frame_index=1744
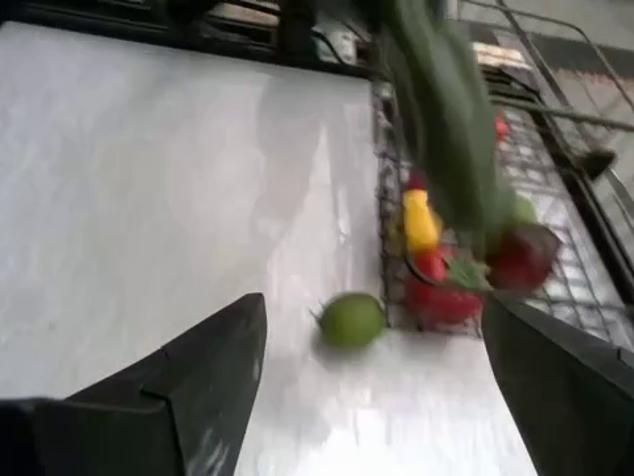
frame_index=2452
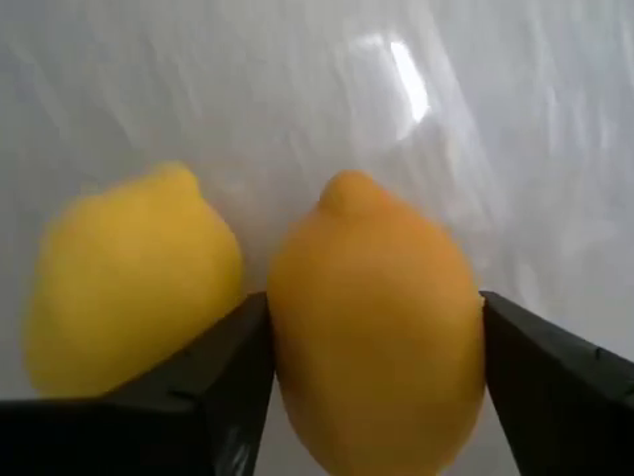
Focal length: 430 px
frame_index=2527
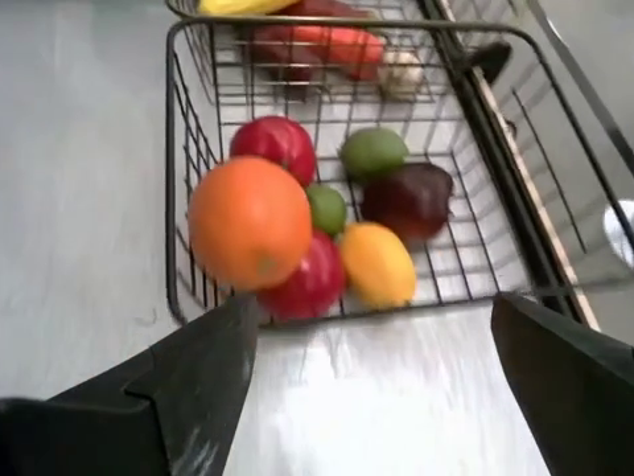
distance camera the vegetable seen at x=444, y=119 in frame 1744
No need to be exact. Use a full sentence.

The vegetable seen at x=444, y=119 in frame 1744 sits 17 cm from the camera.

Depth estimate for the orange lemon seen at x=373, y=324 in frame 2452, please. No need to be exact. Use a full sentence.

The distance from the camera to the orange lemon seen at x=373, y=324 in frame 2452 is 9 cm.

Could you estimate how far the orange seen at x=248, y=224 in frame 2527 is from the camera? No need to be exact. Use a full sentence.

The distance between the camera and the orange seen at x=248, y=224 in frame 2527 comes out to 23 cm.

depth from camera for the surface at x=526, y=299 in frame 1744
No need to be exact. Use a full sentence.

The distance from the camera to the surface at x=526, y=299 in frame 1744 is 42 cm.

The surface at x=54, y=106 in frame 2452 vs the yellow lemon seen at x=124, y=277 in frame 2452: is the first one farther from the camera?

Yes

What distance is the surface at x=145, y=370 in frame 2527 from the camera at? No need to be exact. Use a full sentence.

Along the camera's viewing axis, the surface at x=145, y=370 in frame 2527 is 7 cm out.

